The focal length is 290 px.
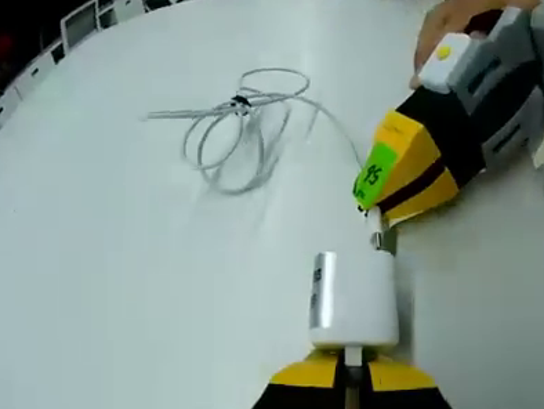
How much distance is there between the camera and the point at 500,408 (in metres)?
0.080

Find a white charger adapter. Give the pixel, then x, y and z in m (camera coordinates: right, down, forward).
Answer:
[351,297], at (0.028, 0.034, 0.099)

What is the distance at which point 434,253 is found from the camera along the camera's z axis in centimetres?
13.8

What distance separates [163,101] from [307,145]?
190 millimetres

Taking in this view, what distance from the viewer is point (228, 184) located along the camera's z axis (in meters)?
0.200

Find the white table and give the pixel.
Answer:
(89, 290)

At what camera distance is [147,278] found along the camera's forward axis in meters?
0.171

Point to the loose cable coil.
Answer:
(245, 125)

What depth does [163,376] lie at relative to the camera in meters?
0.133

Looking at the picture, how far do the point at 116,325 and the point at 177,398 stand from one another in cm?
6.2

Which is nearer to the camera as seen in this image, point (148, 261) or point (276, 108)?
point (148, 261)

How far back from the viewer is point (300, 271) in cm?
15.2

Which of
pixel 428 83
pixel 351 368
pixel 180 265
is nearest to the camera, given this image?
pixel 351 368

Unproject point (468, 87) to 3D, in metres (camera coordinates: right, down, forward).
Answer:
(0.090, -0.058, 0.107)

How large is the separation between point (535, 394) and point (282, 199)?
187mm

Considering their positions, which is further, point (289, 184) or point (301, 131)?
point (301, 131)

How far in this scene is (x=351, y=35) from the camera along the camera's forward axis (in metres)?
0.319

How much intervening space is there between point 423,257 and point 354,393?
8.0 cm

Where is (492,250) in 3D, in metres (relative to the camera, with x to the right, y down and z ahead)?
(0.123, 0.026, 0.128)

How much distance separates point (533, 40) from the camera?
88 mm
